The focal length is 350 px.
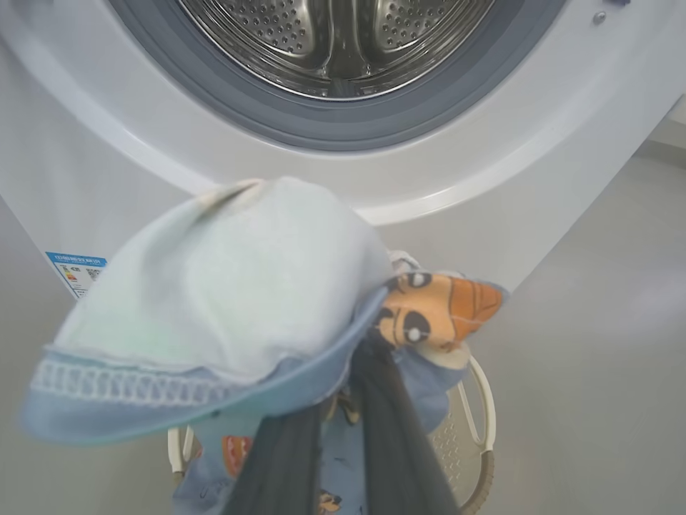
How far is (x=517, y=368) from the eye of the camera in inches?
20.38

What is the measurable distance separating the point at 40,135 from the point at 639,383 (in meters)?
0.810

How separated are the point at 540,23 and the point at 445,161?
11.9cm

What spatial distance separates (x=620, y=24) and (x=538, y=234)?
7.72 inches

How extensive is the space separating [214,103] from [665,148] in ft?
4.573

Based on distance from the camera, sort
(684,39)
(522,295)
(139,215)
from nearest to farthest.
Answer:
(684,39), (139,215), (522,295)

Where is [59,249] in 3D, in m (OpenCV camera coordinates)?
(-0.288, -0.008, 0.352)

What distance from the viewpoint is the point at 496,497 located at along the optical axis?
1.338 feet

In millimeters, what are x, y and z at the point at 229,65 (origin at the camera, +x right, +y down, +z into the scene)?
(-96, -162, 290)

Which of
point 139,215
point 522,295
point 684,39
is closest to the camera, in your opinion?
point 684,39

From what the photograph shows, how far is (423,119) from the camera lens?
280 mm

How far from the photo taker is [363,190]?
1.091 feet

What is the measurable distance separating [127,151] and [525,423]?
0.554 m

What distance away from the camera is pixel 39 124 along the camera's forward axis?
0.825 ft

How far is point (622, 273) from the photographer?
69.3 centimetres

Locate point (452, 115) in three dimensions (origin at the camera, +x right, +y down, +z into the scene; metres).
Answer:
(0.089, -0.115, 0.277)

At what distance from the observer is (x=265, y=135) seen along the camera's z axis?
28.9 centimetres

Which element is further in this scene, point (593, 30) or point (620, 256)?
point (620, 256)

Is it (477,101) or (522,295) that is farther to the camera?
(522,295)

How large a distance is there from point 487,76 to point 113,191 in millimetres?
320

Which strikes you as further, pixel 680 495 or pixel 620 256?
pixel 620 256

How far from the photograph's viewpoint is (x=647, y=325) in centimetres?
61.5

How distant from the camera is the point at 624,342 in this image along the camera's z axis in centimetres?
58.2
